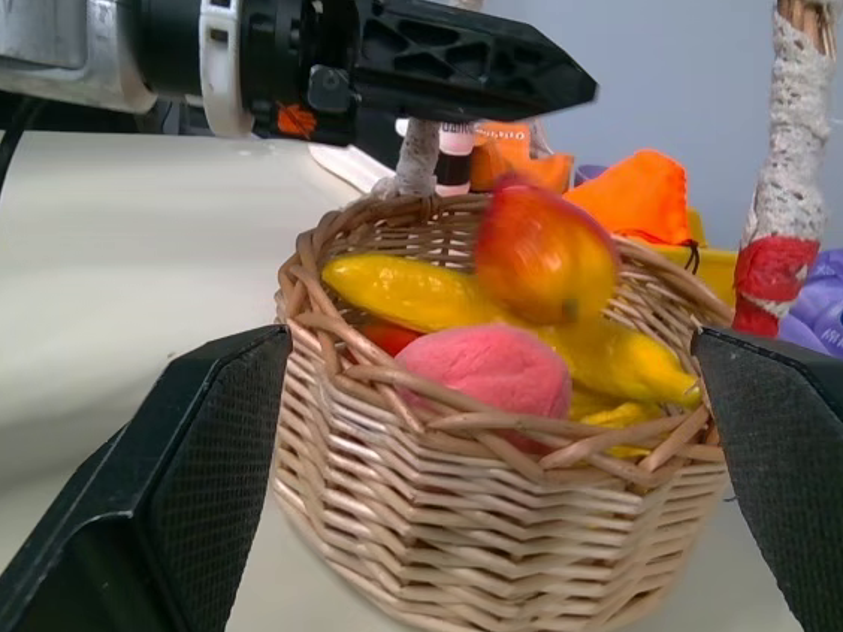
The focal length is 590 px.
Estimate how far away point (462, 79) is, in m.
0.16
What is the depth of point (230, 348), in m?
0.08
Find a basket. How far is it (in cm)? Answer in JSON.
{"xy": [493, 547], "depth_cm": 18.7}
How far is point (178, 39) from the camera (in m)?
0.15
